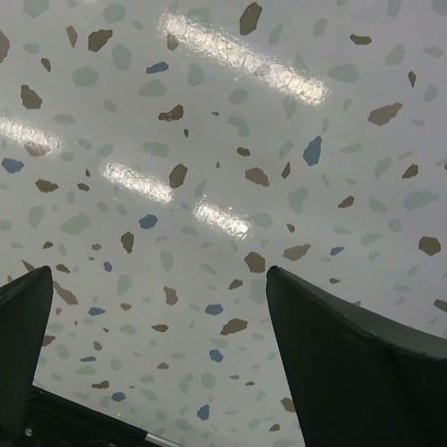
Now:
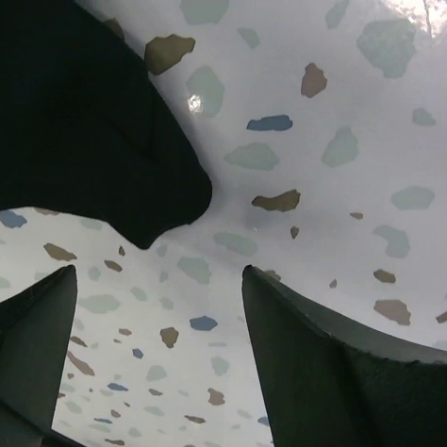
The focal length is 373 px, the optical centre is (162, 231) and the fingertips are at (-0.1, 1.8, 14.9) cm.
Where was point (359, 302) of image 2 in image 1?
[236, 174]
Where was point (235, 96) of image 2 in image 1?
[137, 56]
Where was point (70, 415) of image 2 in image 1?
[60, 363]
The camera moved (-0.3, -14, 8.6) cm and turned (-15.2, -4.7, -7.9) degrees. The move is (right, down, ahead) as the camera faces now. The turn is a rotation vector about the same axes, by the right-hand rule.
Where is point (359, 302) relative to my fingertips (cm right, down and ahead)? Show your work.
Match in image 1: (236, 174)
Lens distortion: small
Corrected for the turn = (236, 174) rotated by (15.2, 4.7, 7.9) degrees = (291, 78)
Parallax in y = 78 − 302 = -224 px
Pixels from centre = 78 − 231 = -153 px
Depth = (focal length × move down − pixels from centre × move ahead) / parallax = (373 × (-14) − (-153) × 8.6) / (-224) = (-5222 − (-1315.8)) / (-224) = -3906.2 / (-224) = 17.4 cm
Right of the camera = (x − centre x) × depth / focal length = (359 − 162) × 17.4 / 373 = 9.2 cm
Down from the camera = (y − centre y) × depth / focal length = (302 − 231) × 17.4 / 373 = 3.3 cm
From the fingertips = (right, down, depth) − fingertips = (9.2, 3.3, 17.4) − (-0.1, 1.8, 14.9) = (9.3, 1.5, 2.5) cm
Between the fingers? no
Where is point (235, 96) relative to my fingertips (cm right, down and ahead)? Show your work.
Match in image 1: (137, 56)
Lens distortion: small
Corrected for the turn = (137, 56) rotated by (15.2, 4.7, 7.9) degrees = (202, -86)
Parallax in y = -86 − 96 = -182 px
Pixels from centre = -86 − 231 = -317 px
Depth = (focal length × move down − pixels from centre × move ahead) / parallax = (373 × (-14) − (-317) × 8.6) / (-182) = (-5222 − (-2726.2)) / (-182) = -2495.8 / (-182) = 13.7 cm
Right of the camera = (x − centre x) × depth / focal length = (235 − 162) × 13.7 / 373 = 2.7 cm
Down from the camera = (y − centre y) × depth / focal length = (96 − 231) × 13.7 / 373 = -5.0 cm
From the fingertips = (right, down, depth) − fingertips = (2.7, -5.0, 13.7) − (-0.1, 1.8, 14.9) = (2.8, -6.8, -1.2) cm
Between the fingers? no
